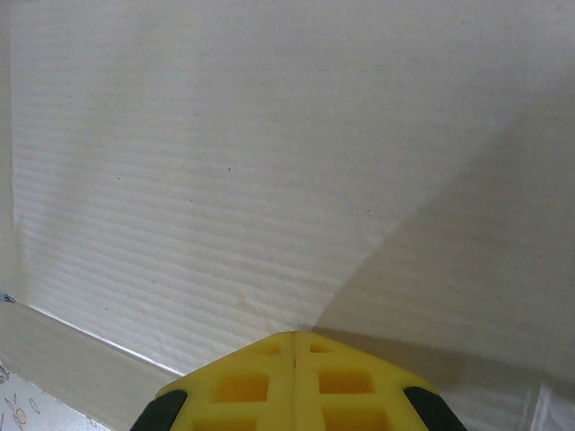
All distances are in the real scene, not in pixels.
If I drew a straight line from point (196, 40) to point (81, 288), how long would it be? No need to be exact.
about 102mm
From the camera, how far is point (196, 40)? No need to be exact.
about 101mm
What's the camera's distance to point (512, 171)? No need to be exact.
about 71mm
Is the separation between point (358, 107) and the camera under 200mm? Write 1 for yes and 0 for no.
1
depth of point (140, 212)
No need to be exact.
about 117mm
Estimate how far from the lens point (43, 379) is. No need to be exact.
about 151mm
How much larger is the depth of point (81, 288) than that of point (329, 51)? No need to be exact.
about 50mm
